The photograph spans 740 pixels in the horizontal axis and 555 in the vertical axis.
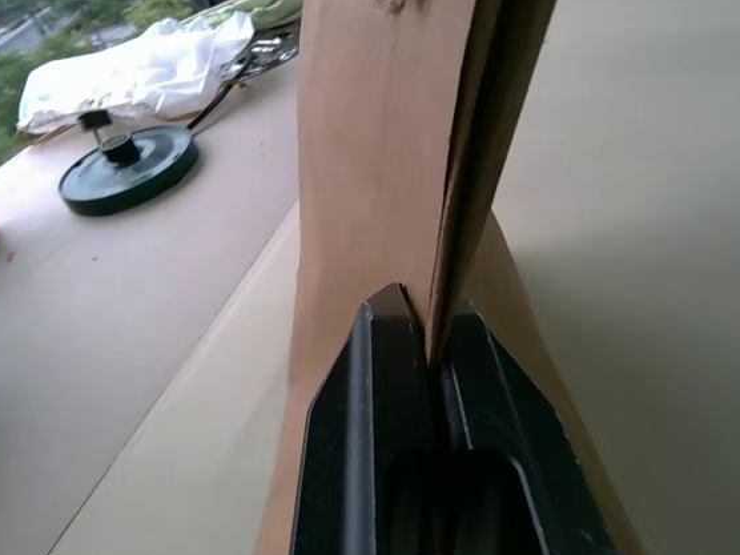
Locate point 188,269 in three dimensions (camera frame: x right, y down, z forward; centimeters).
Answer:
(-11.4, -0.5, 32.8)

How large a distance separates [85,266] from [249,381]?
194 mm

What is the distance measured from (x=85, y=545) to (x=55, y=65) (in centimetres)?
56.9

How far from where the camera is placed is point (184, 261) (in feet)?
1.102

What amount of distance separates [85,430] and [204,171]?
24.4 cm

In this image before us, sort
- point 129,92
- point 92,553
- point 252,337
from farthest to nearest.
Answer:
point 129,92 > point 252,337 > point 92,553

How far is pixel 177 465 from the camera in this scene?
0.219 m

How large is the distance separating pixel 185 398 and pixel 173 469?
3.7 centimetres

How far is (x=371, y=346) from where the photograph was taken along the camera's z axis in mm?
70

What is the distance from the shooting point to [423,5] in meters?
0.078

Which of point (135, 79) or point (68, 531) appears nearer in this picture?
point (68, 531)

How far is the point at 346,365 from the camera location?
0.228 feet

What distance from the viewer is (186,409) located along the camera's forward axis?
0.792 ft

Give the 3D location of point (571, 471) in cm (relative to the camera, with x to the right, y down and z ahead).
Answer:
(2.4, 2.3, 6.1)

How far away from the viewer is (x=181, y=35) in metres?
0.557

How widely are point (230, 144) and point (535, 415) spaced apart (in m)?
0.439

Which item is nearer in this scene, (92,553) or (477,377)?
(477,377)

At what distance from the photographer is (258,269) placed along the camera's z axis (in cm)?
30.6

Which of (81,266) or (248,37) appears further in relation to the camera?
(248,37)

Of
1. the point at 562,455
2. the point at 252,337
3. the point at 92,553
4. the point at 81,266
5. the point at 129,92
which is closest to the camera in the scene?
the point at 562,455

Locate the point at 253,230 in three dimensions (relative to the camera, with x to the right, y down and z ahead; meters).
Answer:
(-0.075, -0.030, 0.340)

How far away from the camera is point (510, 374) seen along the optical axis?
0.067 meters

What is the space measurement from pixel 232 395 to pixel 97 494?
0.221 ft
